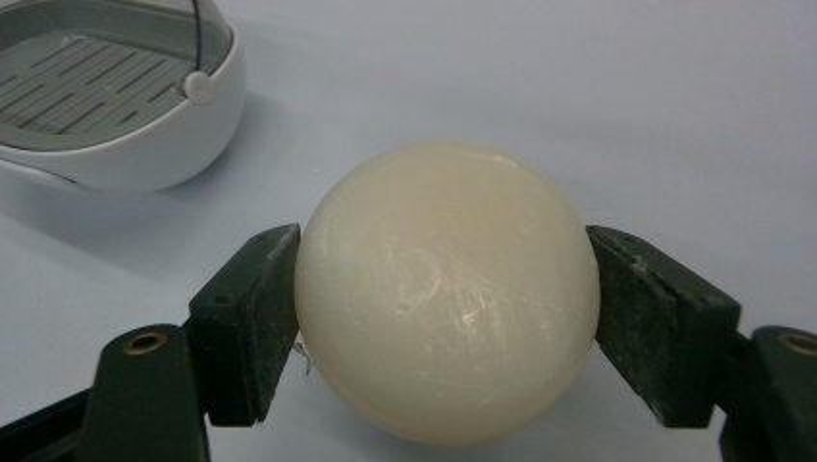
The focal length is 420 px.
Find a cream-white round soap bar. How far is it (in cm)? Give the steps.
Pixel: (446, 274)
Edges: (297, 293), (598, 293)
Size in pixels = 598 − 297 = 301 px
Actual size ≈ 6.0 cm
Depth = focal length × actual size ÷ size in pixels = 420 × 6.0 ÷ 301 = 8.4 cm
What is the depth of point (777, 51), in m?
0.16
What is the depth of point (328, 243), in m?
0.09
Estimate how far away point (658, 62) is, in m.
0.17
